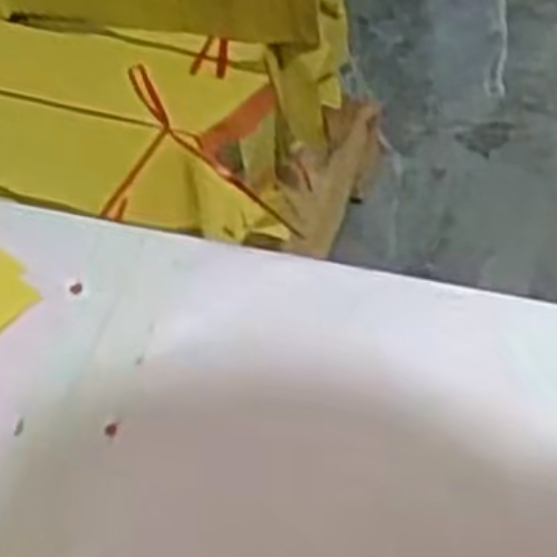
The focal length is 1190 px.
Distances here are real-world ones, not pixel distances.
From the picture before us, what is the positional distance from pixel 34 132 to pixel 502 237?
2.220ft

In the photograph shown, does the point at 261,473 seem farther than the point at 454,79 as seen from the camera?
No

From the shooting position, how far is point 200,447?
474mm

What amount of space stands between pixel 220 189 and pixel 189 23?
0.23 metres

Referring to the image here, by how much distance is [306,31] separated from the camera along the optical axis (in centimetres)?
128.7

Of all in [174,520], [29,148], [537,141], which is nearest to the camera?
[174,520]

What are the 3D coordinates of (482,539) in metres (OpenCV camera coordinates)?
(0.077, 0.098, 0.444)

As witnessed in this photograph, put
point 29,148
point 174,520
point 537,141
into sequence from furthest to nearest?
point 537,141
point 29,148
point 174,520

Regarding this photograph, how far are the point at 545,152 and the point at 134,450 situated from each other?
1.39 meters

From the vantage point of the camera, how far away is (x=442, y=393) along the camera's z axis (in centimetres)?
48.0

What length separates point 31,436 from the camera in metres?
0.48

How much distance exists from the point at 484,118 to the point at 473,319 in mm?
1353

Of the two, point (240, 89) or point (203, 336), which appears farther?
point (240, 89)

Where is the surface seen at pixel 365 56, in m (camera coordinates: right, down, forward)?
(0.140, -0.358, 1.889)

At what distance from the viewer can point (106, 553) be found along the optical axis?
453 mm

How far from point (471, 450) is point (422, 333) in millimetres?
56

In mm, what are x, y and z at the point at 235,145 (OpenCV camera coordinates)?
(-43, -134, 1195)

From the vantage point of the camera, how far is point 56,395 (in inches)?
19.35

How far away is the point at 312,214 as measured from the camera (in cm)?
156.5

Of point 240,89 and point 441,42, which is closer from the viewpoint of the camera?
point 240,89

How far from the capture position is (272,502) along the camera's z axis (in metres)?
0.46

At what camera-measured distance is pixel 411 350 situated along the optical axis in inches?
19.36

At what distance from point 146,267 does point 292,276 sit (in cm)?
6.4
